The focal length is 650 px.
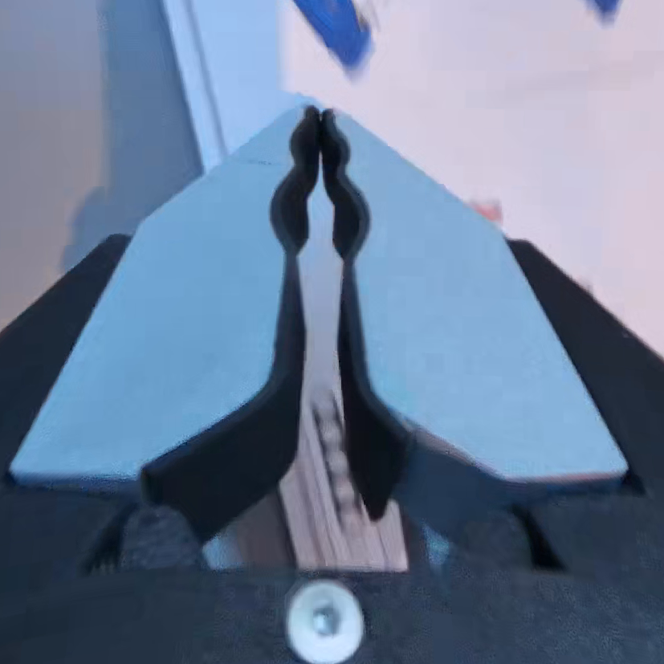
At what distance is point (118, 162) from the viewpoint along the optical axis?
0.559ft

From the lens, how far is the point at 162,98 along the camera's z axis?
0.17 metres

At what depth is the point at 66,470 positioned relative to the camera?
2.73 inches

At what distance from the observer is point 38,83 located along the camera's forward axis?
162mm

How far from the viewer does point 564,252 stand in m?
0.20

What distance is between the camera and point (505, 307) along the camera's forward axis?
0.282 ft
